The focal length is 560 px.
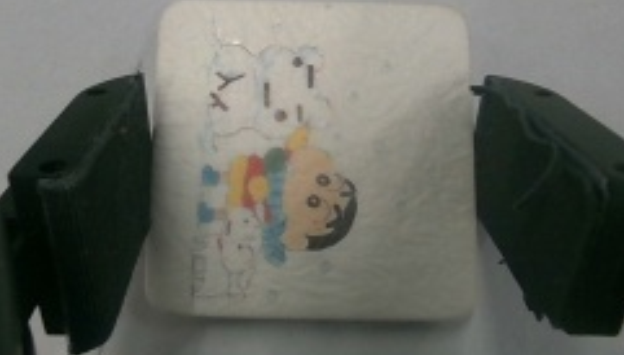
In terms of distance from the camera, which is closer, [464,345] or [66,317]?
[66,317]

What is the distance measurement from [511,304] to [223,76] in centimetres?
6.5

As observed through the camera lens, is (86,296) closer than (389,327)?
Yes

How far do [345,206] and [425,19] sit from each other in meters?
0.035

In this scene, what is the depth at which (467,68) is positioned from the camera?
9.6 centimetres

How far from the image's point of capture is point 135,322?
102 mm

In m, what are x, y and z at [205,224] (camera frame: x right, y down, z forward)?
(-0.017, 0.007, 0.088)

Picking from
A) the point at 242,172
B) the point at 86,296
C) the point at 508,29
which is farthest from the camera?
the point at 508,29

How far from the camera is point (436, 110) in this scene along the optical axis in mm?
94

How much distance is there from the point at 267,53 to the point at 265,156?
0.018 m

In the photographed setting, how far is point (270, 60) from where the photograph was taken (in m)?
0.094

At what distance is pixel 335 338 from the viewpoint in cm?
10.2

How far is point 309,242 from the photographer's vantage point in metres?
0.088

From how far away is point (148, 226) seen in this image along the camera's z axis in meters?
0.089

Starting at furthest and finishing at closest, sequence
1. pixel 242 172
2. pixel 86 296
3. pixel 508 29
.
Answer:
1. pixel 508 29
2. pixel 242 172
3. pixel 86 296

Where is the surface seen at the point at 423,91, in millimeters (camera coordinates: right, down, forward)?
(18, -14, 94)

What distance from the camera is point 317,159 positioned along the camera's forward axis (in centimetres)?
9.0

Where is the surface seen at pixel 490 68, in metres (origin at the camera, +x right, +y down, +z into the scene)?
(0.034, -0.021, 0.110)

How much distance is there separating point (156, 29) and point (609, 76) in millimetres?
88

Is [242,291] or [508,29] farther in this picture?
[508,29]

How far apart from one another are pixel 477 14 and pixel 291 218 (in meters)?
0.057

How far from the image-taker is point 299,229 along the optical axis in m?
0.088
